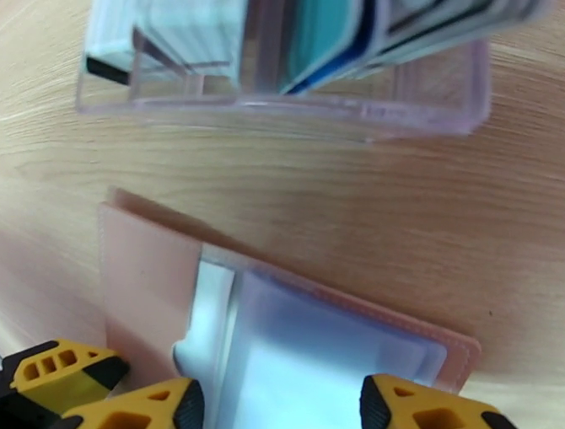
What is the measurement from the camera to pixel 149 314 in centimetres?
15.0

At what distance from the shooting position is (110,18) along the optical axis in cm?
6.2

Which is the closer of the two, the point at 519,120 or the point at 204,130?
the point at 519,120

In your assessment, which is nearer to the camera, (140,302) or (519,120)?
(519,120)

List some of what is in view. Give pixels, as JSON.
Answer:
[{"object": "clear slotted stand", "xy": [283, 113]}, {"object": "credit cards", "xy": [325, 21]}]

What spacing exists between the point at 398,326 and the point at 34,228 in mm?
219

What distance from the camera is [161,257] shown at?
140 millimetres

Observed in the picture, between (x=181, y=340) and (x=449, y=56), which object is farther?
(x=181, y=340)

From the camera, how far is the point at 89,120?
14.9 centimetres

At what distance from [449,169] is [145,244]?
0.120 metres

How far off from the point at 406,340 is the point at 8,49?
32.4cm

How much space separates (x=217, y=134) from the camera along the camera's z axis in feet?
0.395

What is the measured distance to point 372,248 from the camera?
0.344ft

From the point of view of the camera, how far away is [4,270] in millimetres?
231

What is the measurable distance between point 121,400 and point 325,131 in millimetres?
93

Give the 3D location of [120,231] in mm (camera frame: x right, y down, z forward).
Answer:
(-74, 8, 149)

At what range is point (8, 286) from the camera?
0.766ft

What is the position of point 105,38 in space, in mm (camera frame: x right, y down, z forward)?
(-39, -39, 64)
